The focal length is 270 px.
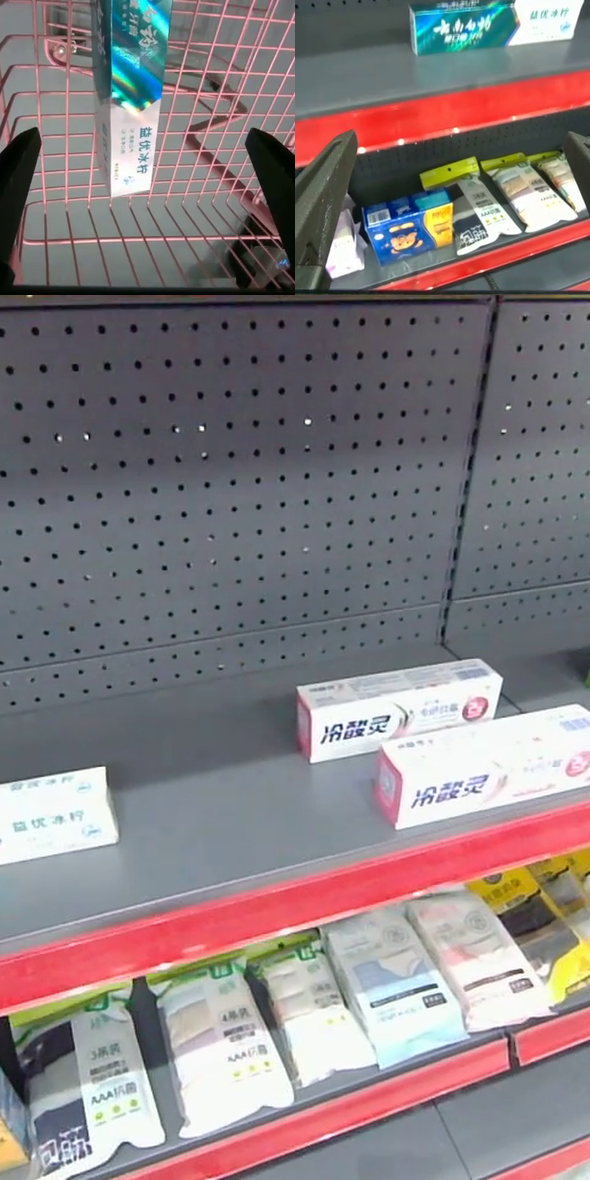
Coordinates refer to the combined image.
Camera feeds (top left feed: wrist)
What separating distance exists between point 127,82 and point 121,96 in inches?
0.44

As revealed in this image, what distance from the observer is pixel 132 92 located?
183 millimetres

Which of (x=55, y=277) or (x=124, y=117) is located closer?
(x=124, y=117)

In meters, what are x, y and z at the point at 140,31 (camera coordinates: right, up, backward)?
(-0.005, 0.070, -0.162)

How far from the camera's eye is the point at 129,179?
0.768ft

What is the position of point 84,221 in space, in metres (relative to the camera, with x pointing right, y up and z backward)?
(-0.302, -0.350, -1.219)

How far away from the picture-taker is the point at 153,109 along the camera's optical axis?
19.9 cm

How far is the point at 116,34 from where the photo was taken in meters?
0.16

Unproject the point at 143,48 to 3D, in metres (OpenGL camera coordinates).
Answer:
(-0.004, 0.062, -0.169)

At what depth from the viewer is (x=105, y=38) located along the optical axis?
0.17 metres

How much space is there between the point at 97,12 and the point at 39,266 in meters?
1.49

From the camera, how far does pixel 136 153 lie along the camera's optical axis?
220 mm

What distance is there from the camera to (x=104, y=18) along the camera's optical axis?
0.16 metres

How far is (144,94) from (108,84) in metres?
0.03

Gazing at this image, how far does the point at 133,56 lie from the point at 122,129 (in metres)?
0.06

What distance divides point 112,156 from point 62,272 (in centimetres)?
145.8

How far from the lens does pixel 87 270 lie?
4.901 feet

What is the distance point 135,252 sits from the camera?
144.1 centimetres

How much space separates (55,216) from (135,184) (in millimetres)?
1053
